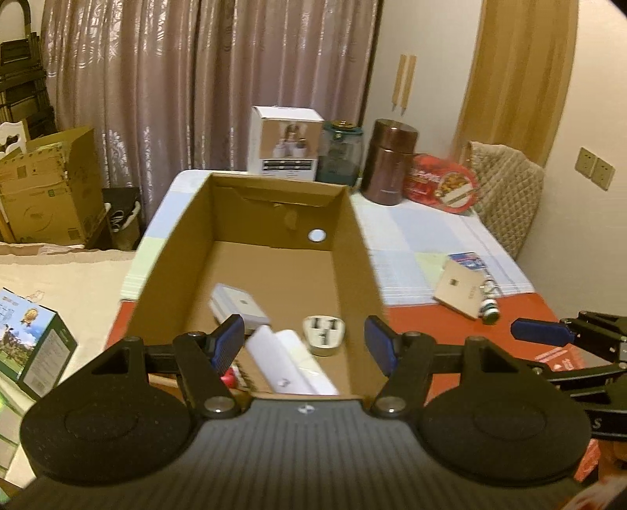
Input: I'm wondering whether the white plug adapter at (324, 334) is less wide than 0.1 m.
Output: Yes.
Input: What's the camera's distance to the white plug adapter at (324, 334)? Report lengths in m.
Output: 0.343 m or so.
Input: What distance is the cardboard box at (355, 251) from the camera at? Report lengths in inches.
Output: 14.2 in, roughly.
